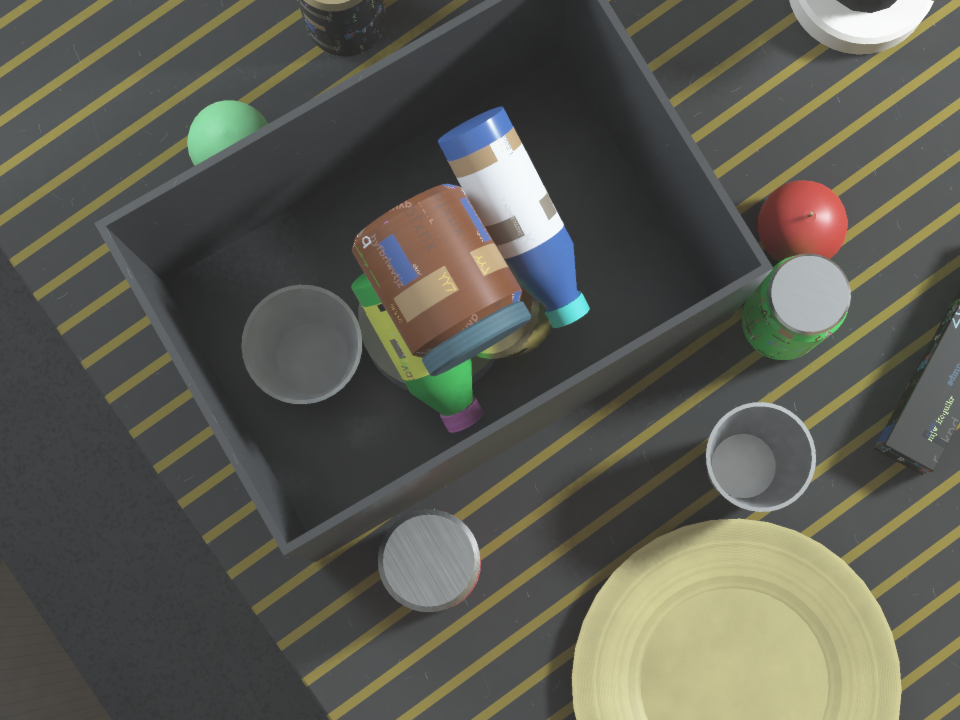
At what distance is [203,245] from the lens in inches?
55.00

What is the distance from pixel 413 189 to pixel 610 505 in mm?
297

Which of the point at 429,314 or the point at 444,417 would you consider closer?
the point at 429,314

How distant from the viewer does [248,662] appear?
79.77 inches

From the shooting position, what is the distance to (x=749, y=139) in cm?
144.7

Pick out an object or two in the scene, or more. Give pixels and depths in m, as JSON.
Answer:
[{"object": "jar", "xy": [441, 278], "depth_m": 1.197}]

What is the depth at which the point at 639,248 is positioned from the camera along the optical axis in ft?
4.701

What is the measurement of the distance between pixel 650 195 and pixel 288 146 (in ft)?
1.020

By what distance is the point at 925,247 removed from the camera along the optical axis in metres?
1.435

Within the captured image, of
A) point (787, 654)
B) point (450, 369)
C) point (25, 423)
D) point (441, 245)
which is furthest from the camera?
point (25, 423)

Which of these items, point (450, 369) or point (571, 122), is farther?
point (571, 122)

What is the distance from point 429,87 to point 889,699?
58.2cm

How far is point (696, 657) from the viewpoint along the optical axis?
1.389m

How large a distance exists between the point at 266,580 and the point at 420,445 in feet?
0.524

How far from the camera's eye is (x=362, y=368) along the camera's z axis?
1.422m

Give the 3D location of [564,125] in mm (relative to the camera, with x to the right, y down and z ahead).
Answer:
(68, -189, 1446)

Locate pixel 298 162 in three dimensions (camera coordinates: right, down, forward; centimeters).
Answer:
(-13.4, -14.6, 132.9)

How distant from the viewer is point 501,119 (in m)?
1.236
